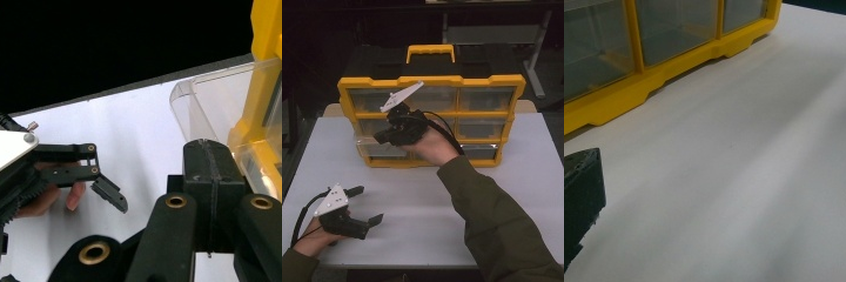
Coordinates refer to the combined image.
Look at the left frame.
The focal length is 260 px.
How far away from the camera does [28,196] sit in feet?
0.734

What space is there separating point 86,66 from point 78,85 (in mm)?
74

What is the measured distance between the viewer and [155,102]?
0.418 meters

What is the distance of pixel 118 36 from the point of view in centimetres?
73.2

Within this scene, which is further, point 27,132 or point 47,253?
point 47,253

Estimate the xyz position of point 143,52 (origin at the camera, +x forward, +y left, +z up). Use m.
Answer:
(0.775, -0.011, 0.267)

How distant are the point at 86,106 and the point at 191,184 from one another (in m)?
0.369

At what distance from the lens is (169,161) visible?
1.145ft

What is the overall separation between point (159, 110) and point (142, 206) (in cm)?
15.9

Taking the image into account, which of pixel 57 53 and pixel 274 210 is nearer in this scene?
pixel 274 210

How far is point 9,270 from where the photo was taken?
0.295 m

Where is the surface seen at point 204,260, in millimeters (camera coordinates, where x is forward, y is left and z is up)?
(267, -69, -129)

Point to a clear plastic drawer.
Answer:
(212, 106)

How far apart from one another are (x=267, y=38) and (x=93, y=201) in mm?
271

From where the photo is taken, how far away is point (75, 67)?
31.07 inches

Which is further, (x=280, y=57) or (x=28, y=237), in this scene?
(x=28, y=237)

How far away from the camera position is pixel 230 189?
0.241ft

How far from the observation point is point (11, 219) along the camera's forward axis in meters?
0.222
